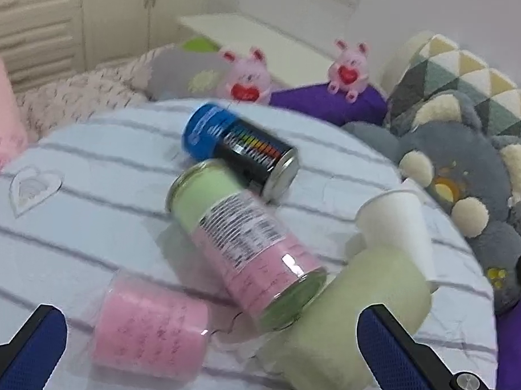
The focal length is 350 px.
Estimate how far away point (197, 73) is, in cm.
117.3
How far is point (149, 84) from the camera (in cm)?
125.0
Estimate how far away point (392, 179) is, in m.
0.40
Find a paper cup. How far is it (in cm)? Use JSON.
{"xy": [393, 221], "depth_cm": 26.9}
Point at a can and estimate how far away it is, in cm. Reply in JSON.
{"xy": [269, 273], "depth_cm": 22.4}
